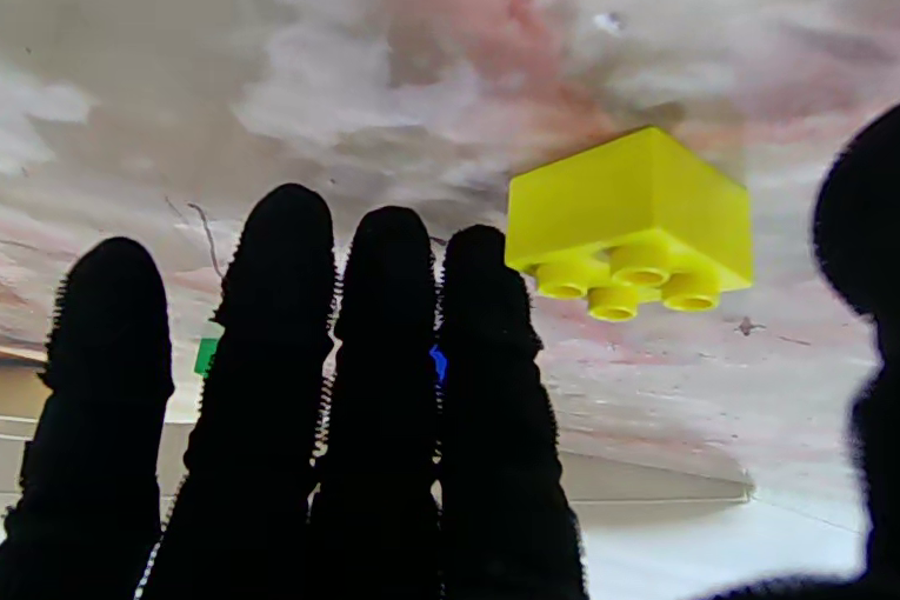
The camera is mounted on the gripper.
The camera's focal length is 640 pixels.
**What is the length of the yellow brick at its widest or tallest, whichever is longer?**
~5cm

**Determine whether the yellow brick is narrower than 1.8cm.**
no

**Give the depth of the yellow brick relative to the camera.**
~11cm

